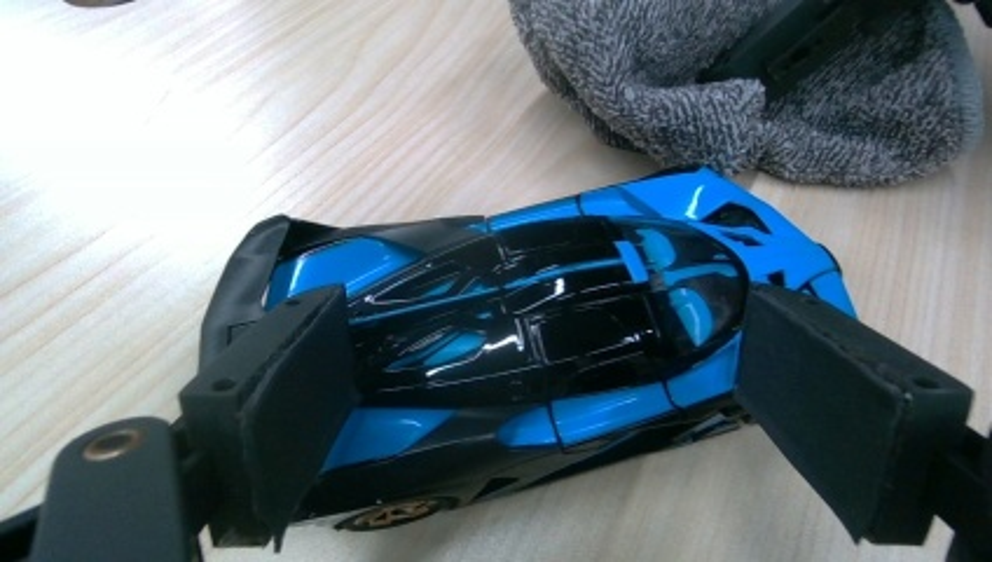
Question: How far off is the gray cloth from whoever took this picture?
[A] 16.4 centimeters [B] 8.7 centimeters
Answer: [A] 16.4 centimeters

